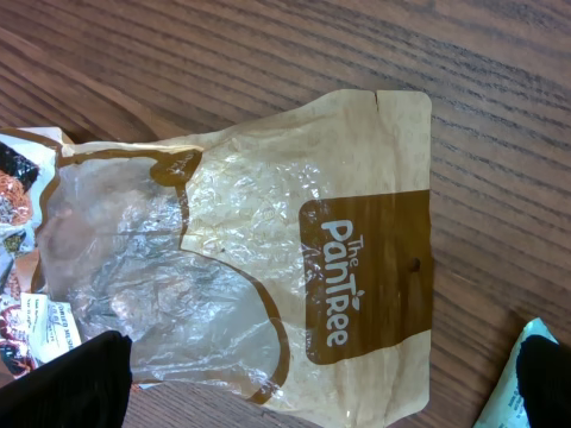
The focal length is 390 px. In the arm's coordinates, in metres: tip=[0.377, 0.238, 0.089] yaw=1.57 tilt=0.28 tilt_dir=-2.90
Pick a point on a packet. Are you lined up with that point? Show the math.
Packet: pixel (226, 243)
Going straight down, the gripper lands at: (344, 274)
Gap right in the image ≈ -0.048 m
Gap up in the image ≈ 0.013 m
Image right, in the arm's axes = (cos(yaw), sin(yaw)) = (cos(1.57), sin(1.57)) = (0.001, 1.000)
Image up, in the arm's axes = (-sin(yaw), cos(yaw)) = (-1.000, 0.001)
Move = gap right · image right + gap up · image up = -0.048 · (0.001, 1.000) + 0.013 · (-1.000, 0.001) = (-0.013, -0.048) m
Goal = tip + move = (0.377, 0.238) + (-0.013, -0.048) = (0.364, 0.190) m
Distance to move = √((-0.013)² + (-0.048)²) = 0.050 m
Lined up (within 0.02 m)? 0.050 ≥ 0.02, so no
